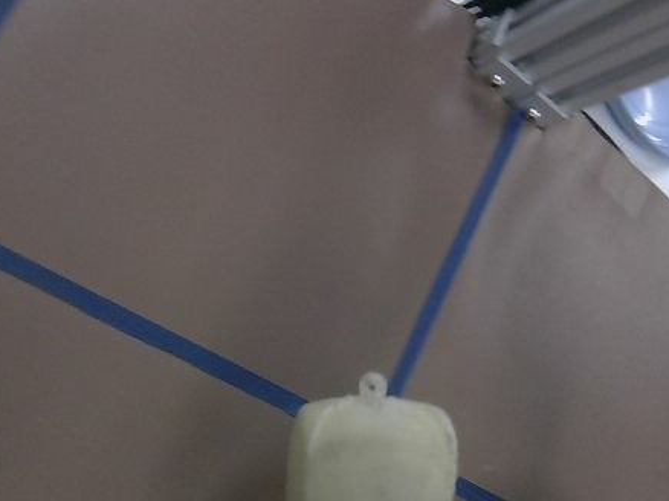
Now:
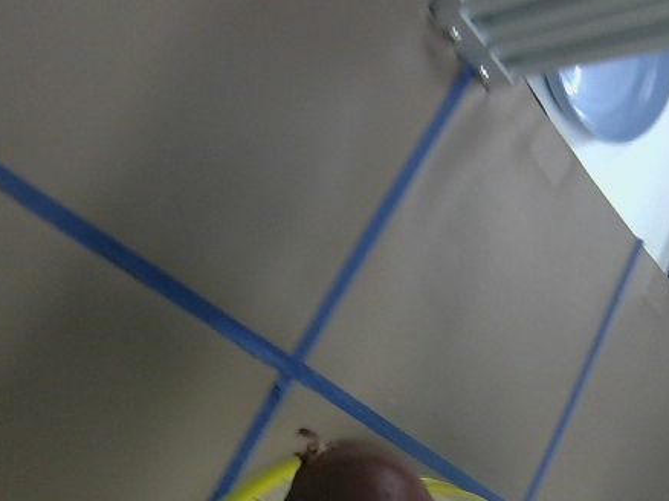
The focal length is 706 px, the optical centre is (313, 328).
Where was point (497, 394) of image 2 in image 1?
[605, 448]
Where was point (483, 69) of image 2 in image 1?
[533, 110]
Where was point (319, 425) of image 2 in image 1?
hidden
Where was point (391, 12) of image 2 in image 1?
[428, 70]
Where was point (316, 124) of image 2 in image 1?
[364, 190]
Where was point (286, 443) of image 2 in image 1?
out of view
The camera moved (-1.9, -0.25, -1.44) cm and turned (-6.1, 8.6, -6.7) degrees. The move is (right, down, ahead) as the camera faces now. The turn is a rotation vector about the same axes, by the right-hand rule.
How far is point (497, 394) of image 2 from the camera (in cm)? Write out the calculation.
In image 1: (605, 448)
Lens distortion: small
Corrected for the turn = (605, 448) rotated by (6.1, -8.6, 6.7) degrees = (474, 393)
Disparity in x = 474 - 497 = -23 px
Pixels from centre = 474 - 313 = 161 px
Depth = (focal length * move right - pixels from centre * move ahead) / disparity = (706 * (-1.9) - 161 * (-1.44)) / (-23) = (-1341.4 - (-231.84)) / (-23) = -1109.56 / (-23) = 48.2 cm
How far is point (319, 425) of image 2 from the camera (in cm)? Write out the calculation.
In image 1: hidden, so can't triangulate
Depth by eye ~ 39.2 cm
